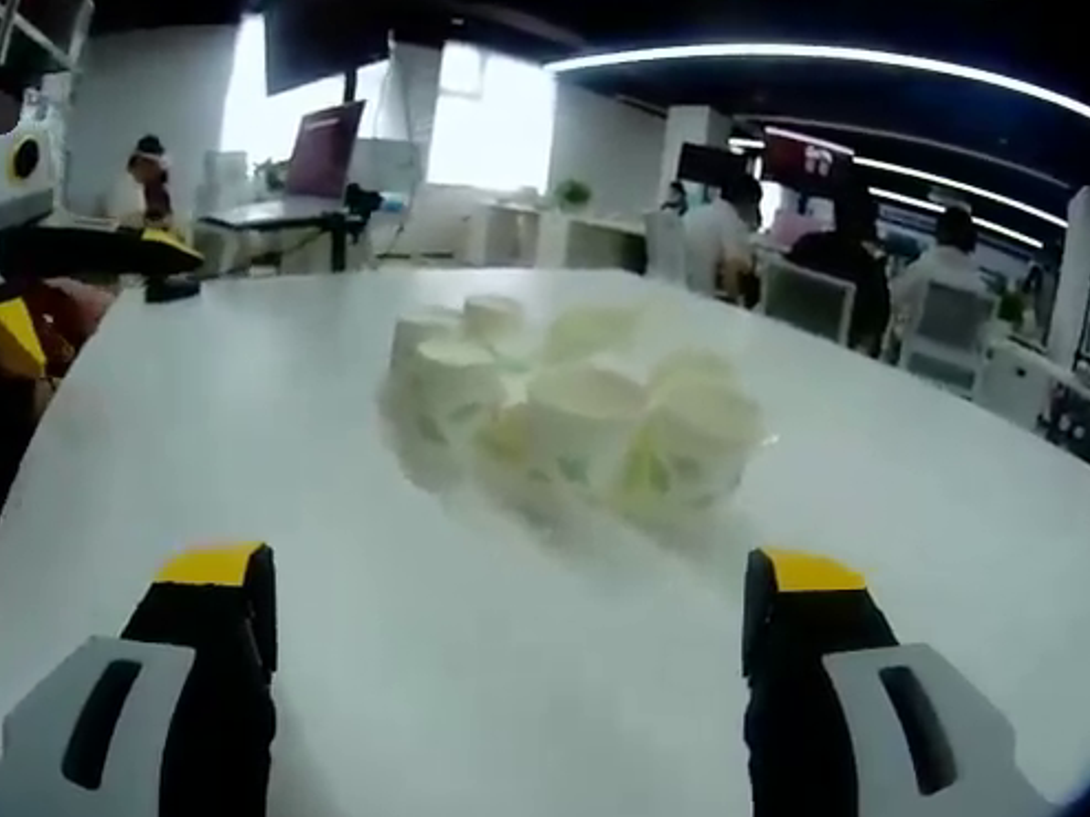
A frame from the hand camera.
Looking at the gripper camera image, is the white paper cup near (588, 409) narrower than 130 mm? Yes or no?
Answer: yes
Does the white paper cup need to move down or up in the image so that it reaches the laptop?
Answer: up
relative to the white paper cup, is the laptop left or right in the picture?
Answer: left
